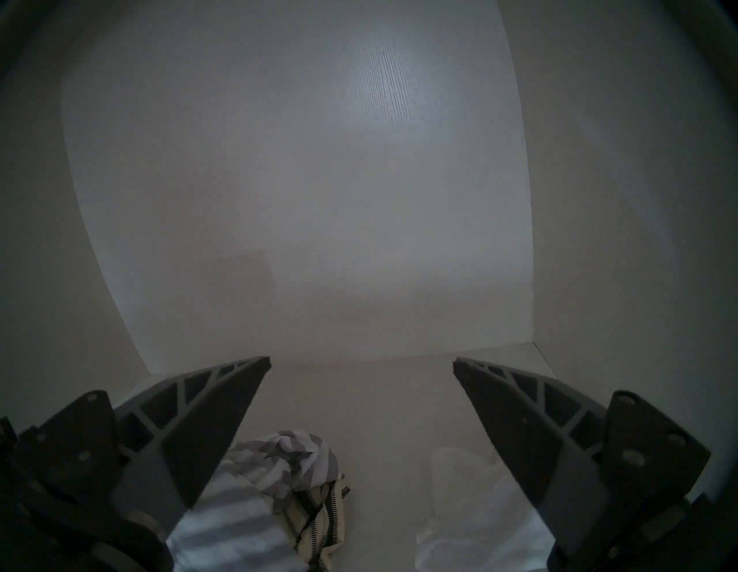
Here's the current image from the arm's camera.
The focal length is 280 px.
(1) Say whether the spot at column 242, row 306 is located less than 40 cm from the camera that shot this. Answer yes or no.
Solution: No
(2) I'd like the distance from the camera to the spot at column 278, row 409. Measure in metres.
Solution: 0.481 m
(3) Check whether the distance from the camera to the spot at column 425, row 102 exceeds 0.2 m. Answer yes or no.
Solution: Yes
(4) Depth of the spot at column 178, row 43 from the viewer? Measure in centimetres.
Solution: 39.7 cm
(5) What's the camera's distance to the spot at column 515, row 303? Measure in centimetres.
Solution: 47.7 cm
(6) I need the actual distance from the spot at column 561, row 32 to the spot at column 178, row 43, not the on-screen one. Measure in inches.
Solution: 23.4 in
